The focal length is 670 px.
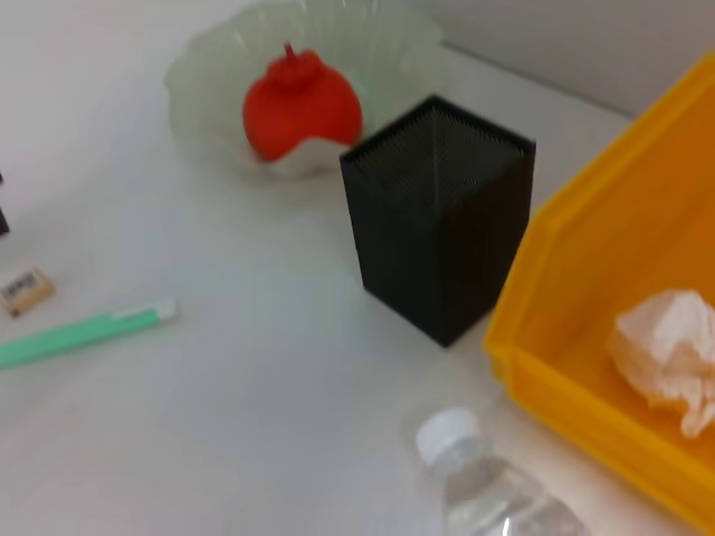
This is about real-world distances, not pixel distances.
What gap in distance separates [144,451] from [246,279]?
0.13 m

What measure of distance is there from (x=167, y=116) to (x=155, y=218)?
0.419 ft

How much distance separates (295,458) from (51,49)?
53.8 centimetres

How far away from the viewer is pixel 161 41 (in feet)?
2.20

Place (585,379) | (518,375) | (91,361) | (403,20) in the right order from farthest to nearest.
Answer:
(403,20)
(91,361)
(585,379)
(518,375)

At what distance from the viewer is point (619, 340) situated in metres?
0.35

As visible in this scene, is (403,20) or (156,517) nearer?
(156,517)

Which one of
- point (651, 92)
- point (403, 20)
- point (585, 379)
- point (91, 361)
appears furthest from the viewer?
point (403, 20)

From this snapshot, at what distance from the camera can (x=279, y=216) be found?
48.2 cm

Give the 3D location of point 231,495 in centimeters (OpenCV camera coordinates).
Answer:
(-6.8, 11.5, 34.7)

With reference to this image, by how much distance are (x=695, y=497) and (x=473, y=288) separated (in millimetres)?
144

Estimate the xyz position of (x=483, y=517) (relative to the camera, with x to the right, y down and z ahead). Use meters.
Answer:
(0.056, 0.117, 0.322)

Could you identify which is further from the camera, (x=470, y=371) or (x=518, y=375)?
(x=470, y=371)

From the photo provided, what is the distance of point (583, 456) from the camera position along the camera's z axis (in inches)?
13.29

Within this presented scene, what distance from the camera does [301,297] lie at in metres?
0.43

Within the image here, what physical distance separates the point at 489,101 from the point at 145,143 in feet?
0.93

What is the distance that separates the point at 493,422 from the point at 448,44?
0.37 m

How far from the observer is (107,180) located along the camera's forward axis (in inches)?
21.00

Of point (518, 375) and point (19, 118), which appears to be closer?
point (518, 375)

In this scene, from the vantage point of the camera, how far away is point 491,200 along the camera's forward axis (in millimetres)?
331

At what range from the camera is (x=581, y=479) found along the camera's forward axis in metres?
0.33

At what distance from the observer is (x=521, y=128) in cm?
51.2

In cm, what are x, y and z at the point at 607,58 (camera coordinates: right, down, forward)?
(17.4, -15.2, 49.2)
